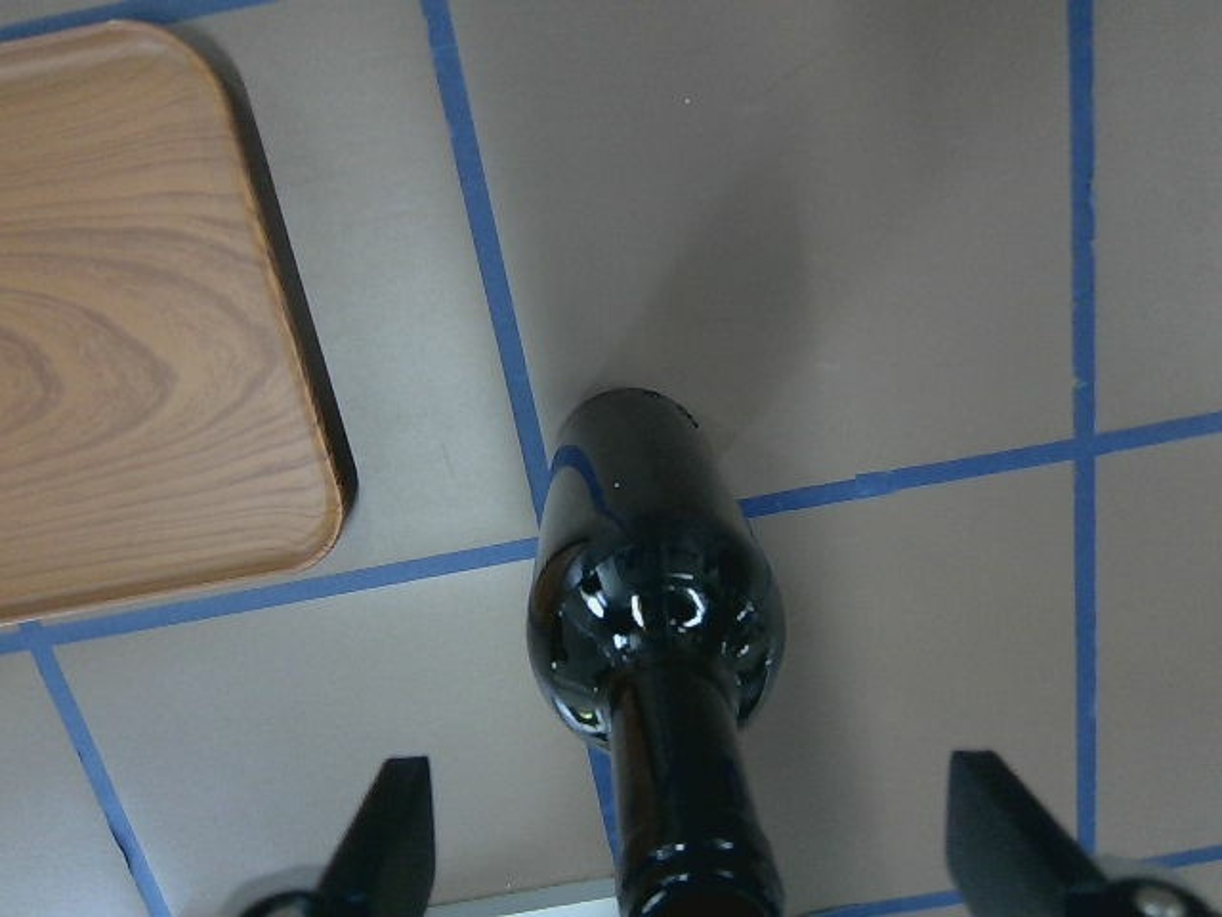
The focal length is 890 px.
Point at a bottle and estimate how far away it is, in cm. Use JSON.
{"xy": [655, 621], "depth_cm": 21.6}
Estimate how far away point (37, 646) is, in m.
0.404
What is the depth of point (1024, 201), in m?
0.357
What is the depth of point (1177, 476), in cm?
39.9
